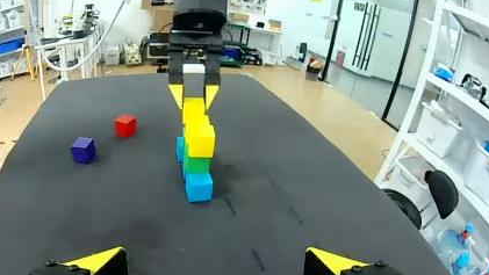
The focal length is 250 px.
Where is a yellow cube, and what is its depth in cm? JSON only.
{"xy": [200, 136], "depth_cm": 29.0}
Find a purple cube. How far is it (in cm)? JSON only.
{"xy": [84, 147], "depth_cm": 33.7}
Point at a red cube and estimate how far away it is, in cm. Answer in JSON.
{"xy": [126, 124], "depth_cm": 41.4}
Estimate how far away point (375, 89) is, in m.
3.134
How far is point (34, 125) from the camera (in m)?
0.429
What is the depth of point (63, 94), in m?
0.574
